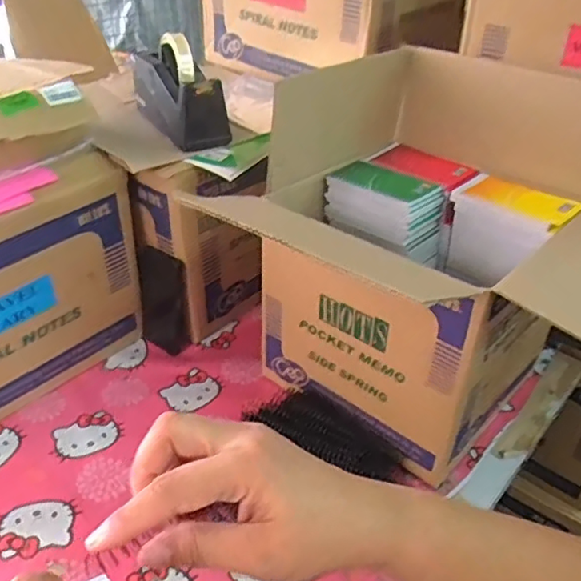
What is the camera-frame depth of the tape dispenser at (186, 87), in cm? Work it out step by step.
Edges: (144, 51), (220, 147)
Actual span parallel to the image plane ≈ 17.5 cm
Apparent span = √((220 - 144)² + (147 - 51)²) = 122 px
Focal length ≈ 590 px
Depth = focal length · actual span / apparent span = 590 · 17.5 / 122 = 84.6 cm
